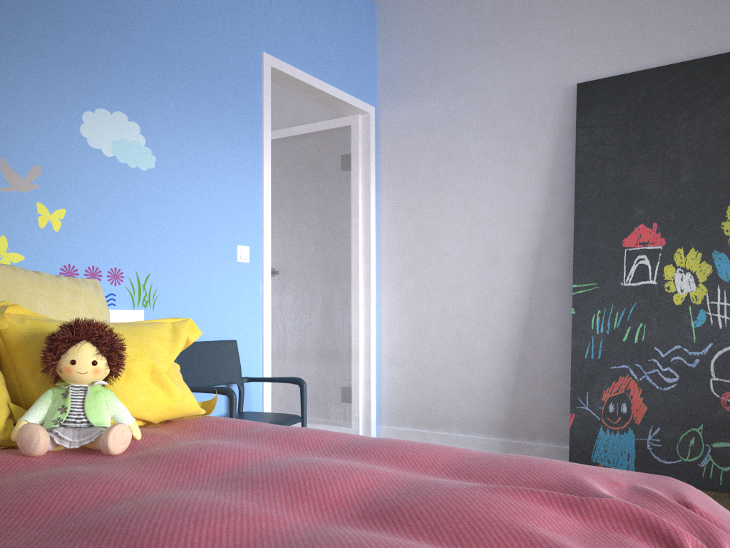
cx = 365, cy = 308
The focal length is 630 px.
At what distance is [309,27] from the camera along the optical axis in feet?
11.6

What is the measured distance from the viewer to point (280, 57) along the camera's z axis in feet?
10.9

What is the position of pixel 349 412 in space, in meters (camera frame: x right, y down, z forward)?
(-0.10, 0.66, 4.06)

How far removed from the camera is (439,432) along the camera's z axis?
3.82 metres

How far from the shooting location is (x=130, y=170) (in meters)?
2.57

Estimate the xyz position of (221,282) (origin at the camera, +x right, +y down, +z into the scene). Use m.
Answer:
(-0.68, -0.12, 2.97)

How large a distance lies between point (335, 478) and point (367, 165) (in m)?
3.10

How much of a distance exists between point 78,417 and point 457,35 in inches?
126

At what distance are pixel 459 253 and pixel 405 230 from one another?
0.41 m

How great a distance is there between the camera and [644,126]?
3.13 meters

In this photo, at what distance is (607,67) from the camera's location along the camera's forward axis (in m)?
3.29

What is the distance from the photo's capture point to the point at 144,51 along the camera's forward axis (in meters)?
2.63

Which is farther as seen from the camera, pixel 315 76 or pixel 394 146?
pixel 394 146

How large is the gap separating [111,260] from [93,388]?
3.55 feet

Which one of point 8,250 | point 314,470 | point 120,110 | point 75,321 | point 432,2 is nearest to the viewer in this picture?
point 314,470

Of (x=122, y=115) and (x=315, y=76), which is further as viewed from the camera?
(x=315, y=76)

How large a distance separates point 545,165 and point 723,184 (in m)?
0.89

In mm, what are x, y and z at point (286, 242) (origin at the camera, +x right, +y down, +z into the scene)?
(-540, -451, 4330)

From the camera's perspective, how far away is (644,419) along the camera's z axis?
9.80ft

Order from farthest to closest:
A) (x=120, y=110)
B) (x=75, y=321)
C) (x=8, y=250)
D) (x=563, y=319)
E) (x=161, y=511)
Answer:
(x=563, y=319) > (x=120, y=110) > (x=8, y=250) > (x=75, y=321) > (x=161, y=511)

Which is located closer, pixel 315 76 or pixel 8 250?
pixel 8 250

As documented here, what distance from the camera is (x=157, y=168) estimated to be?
2682mm

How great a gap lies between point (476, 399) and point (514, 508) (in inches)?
107
